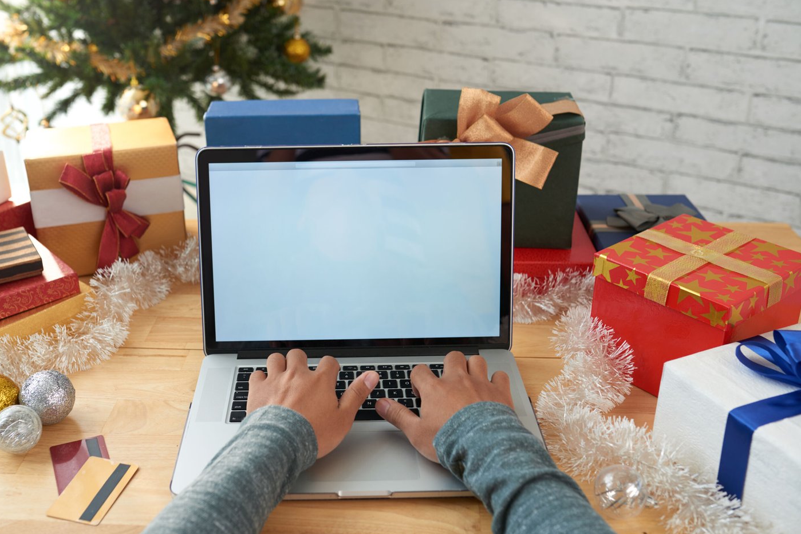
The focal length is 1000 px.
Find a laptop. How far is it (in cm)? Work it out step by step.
Pixel: (351, 291)
Endpoints: (178, 492), (450, 143)
Apparent size = √((450 - 178)² + (492 - 143)²) = 442 px
Real size ≈ 48.6 cm
Distance from the camera = focal length · real size / apparent size = 1000 · 48.6 / 442 = 110.0 cm
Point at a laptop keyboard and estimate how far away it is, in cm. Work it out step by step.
Pixel: (347, 374)
Endpoints: (232, 394), (438, 376)
Apparent size = √((438 - 232)² + (394 - 376)²) = 207 px
Real size ≈ 21.9 cm
Distance from the camera = focal length · real size / apparent size = 1000 · 21.9 / 207 = 105.8 cm
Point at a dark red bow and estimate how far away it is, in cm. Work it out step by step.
Pixel: (107, 197)
Endpoints: (93, 126), (125, 258)
Apparent size = √((125 - 93)² + (258 - 126)²) = 136 px
Real size ≈ 17.2 cm
Distance from the camera = focal length · real size / apparent size = 1000 · 17.2 / 136 = 126.5 cm
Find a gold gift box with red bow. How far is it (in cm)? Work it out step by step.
Pixel: (113, 196)
Endpoints: (30, 195), (180, 187)
Apparent size = √((180 - 30)² + (195 - 187)²) = 150 px
Real size ≈ 19.3 cm
Distance from the camera = focal length · real size / apparent size = 1000 · 19.3 / 150 = 128.7 cm
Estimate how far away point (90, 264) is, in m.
1.30
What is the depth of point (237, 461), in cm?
90.4
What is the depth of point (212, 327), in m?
1.09
